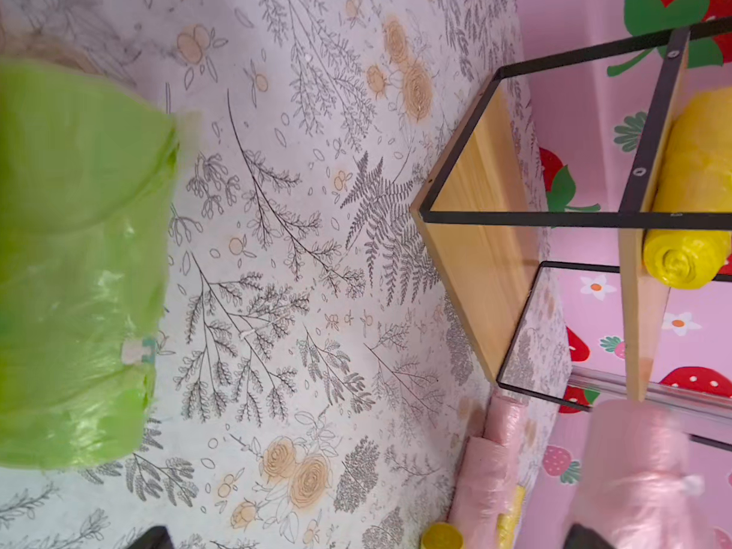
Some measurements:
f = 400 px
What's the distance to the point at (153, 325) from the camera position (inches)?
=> 6.5
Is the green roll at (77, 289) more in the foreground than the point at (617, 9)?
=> Yep
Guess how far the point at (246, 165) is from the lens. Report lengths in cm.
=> 24.1
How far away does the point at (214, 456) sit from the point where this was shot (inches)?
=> 9.3
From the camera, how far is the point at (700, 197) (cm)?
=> 26.5
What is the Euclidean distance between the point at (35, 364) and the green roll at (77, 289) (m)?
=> 0.027
